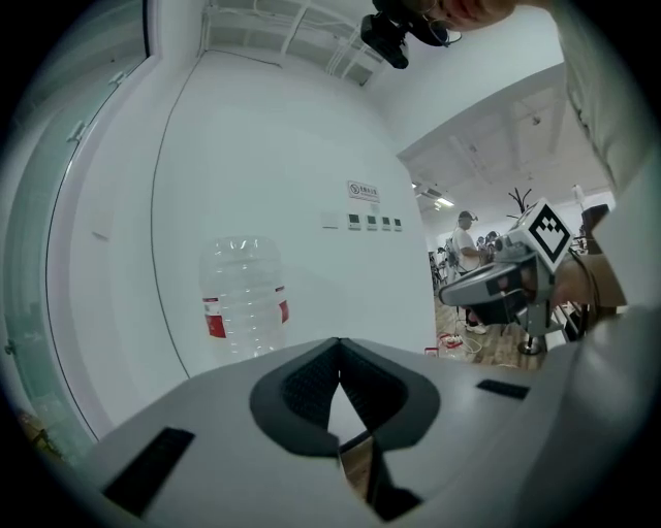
(1) Using depth, how far is the point at <254, 231> from the point at <326, 325>?
Solution: About 529 millimeters apart.
(2) Is the point at <390, 329> farther from the camera than the point at <397, 218>? (Y/N)
Solution: N
(3) How far away from the viewer does the point at <461, 185> sit?
Solution: Its depth is about 4270 millimeters.
(4) Depth of the point at <417, 250> from the viewer?
Solution: Somewhere near 1164 millimeters.
(5) Which is further off, the point at <254, 231> or the point at <326, 325>?
Solution: The point at <326, 325>, it's more distant.
(6) Between the point at <390, 329> and the point at <461, 185>, how far is it?
Solution: Estimated: 6261 millimeters.
